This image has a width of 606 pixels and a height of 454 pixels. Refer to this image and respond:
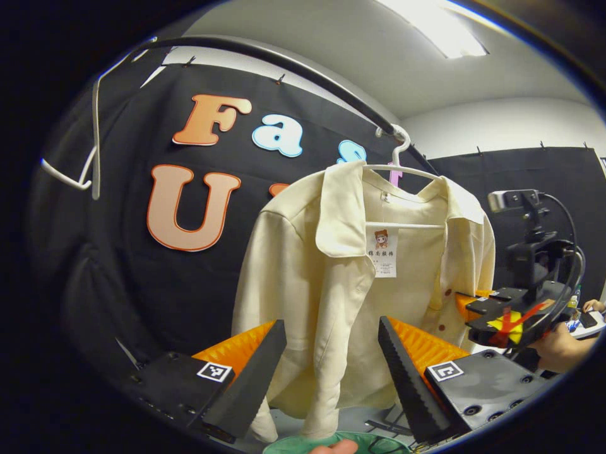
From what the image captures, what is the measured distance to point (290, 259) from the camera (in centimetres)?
25.3

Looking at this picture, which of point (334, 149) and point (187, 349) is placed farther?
point (334, 149)

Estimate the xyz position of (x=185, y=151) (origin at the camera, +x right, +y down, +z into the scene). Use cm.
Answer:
(-44.7, -31.4, 61.1)

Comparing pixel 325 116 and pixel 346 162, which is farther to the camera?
pixel 325 116

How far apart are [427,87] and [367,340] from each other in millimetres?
2903

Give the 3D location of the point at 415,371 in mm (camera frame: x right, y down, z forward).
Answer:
(50, 81, 62)

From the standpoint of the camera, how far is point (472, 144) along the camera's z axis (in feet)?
4.97

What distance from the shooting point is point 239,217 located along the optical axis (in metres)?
0.69

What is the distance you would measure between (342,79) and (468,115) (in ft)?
5.83

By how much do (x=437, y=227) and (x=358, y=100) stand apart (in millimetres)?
241

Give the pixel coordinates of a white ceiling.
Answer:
[333,57]

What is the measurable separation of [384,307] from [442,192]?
23.5 centimetres

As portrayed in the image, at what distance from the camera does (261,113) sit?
2.475 feet

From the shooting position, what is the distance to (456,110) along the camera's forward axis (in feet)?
5.58

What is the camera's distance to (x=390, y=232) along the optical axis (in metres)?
0.27

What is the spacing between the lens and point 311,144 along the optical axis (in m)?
0.84

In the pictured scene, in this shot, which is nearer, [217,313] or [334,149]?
[217,313]

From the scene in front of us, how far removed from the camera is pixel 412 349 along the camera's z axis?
0.277 ft
